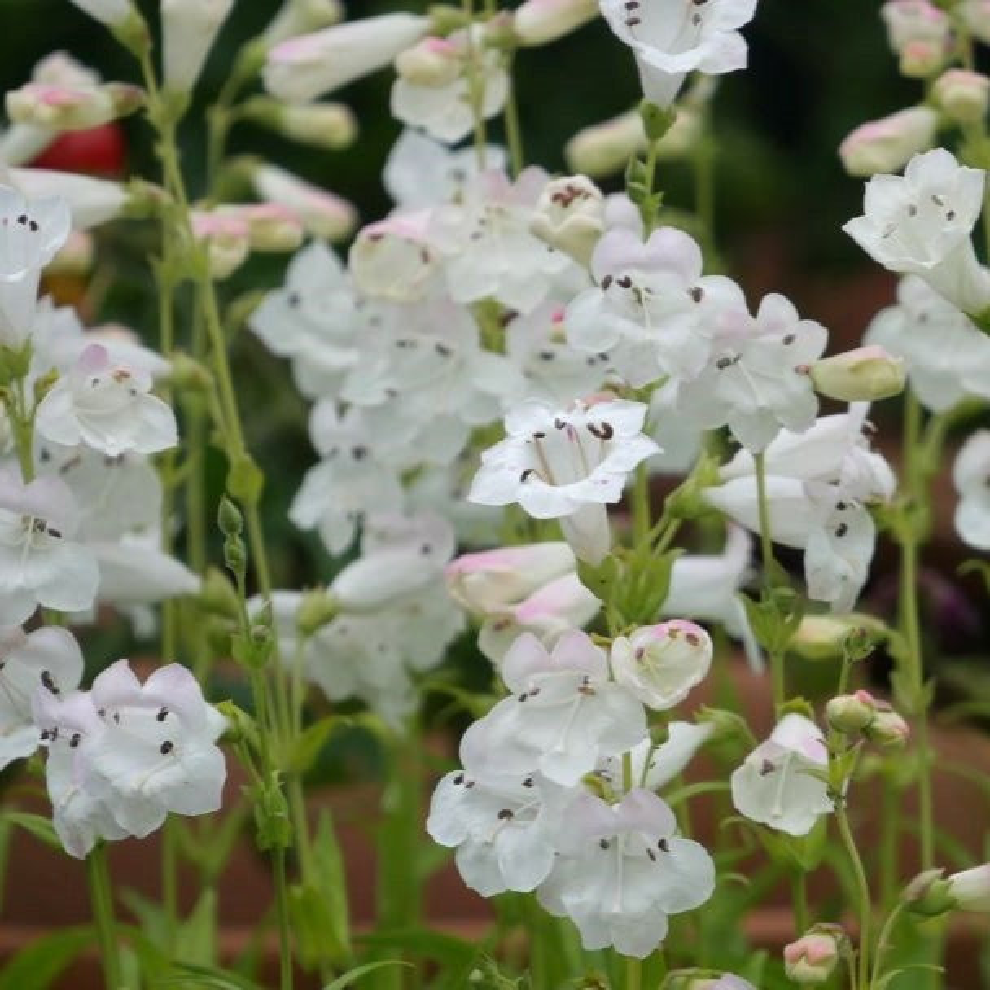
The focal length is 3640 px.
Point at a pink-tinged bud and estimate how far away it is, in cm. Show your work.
Pixel: (339, 54)
Opposite edges: (264, 82), (429, 20)
Apparent span = √((429 - 264)² + (82 - 20)²) = 176 px
Real span ≈ 3.3 cm
Depth = focal length × real span / apparent span = 3640 × 3.3 / 176 = 68.2 cm
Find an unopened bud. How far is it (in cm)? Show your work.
Pixel: (860, 375)
Opposite edges: (811, 378), (906, 372)
Apparent span = √((906 - 811)² + (378 - 372)²) = 95 px
Real span ≈ 1.4 cm
Depth = focal length × real span / apparent span = 3640 × 1.4 / 95 = 53.6 cm
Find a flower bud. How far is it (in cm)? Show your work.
Pixel: (505, 573)
Opposite edges: (448, 590), (573, 556)
Apparent span = √((573 - 448)² + (590 - 556)²) = 130 px
Real span ≈ 2.1 cm
Depth = focal length × real span / apparent span = 3640 × 2.1 / 130 = 58.8 cm
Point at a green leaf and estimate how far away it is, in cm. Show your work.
Pixel: (360, 972)
Opposite edges: (323, 989), (401, 959)
Apparent span = √((401 - 323)² + (989 - 959)²) = 84 px
Real span ≈ 1.2 cm
Depth = focal length × real span / apparent span = 3640 × 1.2 / 84 = 52.0 cm
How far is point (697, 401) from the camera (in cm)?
54.2
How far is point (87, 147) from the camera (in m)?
0.827
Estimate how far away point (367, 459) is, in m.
0.686
